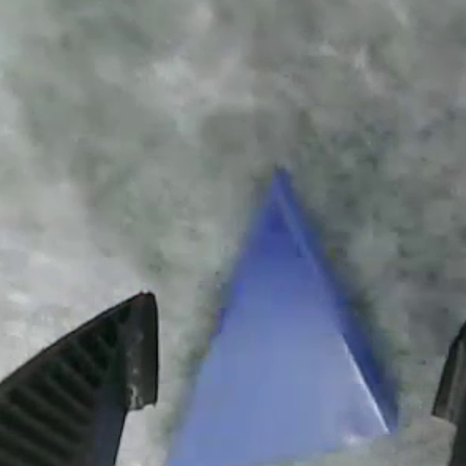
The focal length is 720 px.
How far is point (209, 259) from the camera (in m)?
0.130
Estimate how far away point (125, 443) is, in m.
0.148
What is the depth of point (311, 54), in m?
0.115
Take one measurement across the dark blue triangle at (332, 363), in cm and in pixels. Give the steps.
Physical size ~ 3.6 cm
Edges: (217, 324), (396, 386)
Apparent size = sqrt((396 - 217)**2 + (386 - 324)**2) = 189 px
